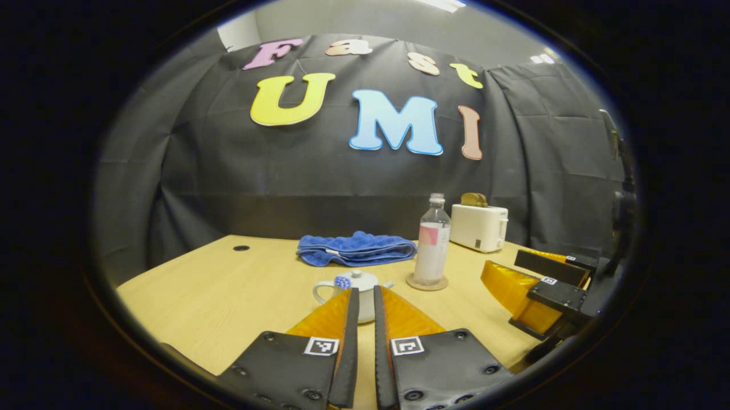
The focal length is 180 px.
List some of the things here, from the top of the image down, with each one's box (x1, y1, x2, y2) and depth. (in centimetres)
colorful letter sign: [250, 73, 335, 126]; 54.4 cm
colorful letter sign: [350, 89, 443, 155]; 64.5 cm
colorful letter sign: [458, 105, 482, 160]; 69.6 cm
clear bottle: [414, 193, 451, 285]; 31.2 cm
white toaster: [450, 204, 508, 252]; 50.8 cm
blue towel: [297, 231, 417, 266]; 48.2 cm

